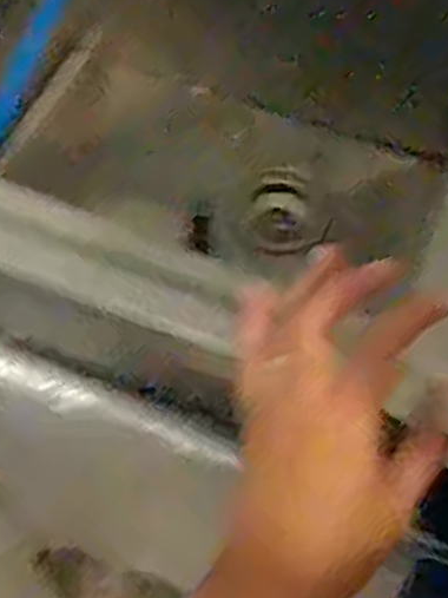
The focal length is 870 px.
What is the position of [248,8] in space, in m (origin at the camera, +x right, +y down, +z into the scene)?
(0.027, -0.322, 0.928)

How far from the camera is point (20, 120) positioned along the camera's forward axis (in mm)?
1036

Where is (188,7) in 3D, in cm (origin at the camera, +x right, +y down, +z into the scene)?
(-4.1, -32.9, 94.4)

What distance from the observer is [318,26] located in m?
0.92

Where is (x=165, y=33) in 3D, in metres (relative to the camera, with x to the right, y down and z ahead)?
(-0.067, -0.304, 0.963)

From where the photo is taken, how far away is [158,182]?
3.415 ft

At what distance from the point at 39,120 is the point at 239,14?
0.28 meters

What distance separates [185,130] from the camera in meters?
1.01

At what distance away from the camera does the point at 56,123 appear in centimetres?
103.8

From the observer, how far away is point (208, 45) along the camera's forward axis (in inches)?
37.72

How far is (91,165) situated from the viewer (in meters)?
1.05

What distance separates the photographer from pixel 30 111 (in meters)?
1.03

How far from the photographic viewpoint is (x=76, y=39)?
982mm
